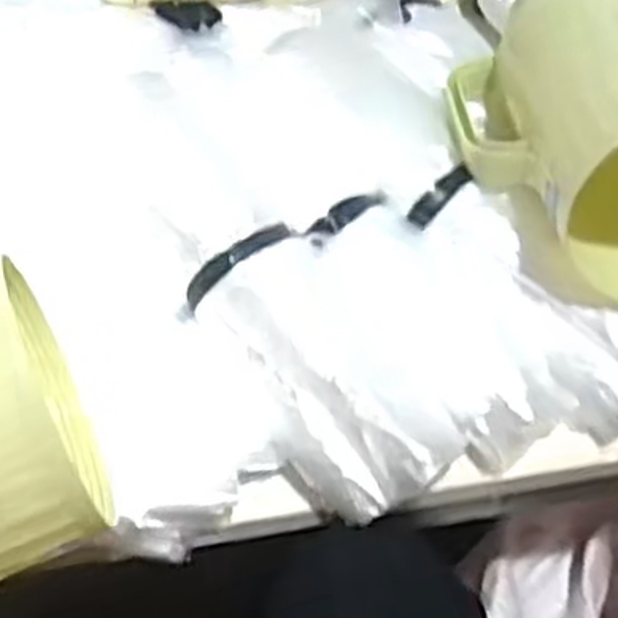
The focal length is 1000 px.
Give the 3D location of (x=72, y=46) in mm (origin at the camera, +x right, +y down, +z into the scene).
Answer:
(-167, -185, 680)

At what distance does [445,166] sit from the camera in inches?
26.06

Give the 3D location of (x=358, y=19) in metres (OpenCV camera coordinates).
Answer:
(0.037, -0.215, 0.735)

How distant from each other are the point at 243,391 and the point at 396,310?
0.333 ft

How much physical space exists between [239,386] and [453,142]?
0.732 feet

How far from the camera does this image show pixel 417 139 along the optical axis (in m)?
0.672

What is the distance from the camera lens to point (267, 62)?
2.255ft

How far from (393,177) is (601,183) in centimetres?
12.9

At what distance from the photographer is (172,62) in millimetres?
669

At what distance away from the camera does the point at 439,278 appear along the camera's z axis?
63.0 centimetres

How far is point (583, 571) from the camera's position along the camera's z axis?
831mm

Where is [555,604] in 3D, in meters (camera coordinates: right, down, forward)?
(0.185, 0.223, 0.834)

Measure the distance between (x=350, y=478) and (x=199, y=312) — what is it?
0.127 metres

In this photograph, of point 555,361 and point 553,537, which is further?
point 553,537

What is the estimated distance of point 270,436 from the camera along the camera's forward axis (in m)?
0.574

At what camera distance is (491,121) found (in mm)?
713

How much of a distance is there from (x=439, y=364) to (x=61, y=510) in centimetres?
24.7

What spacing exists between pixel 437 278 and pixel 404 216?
0.049 m

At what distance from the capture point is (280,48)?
0.698 metres
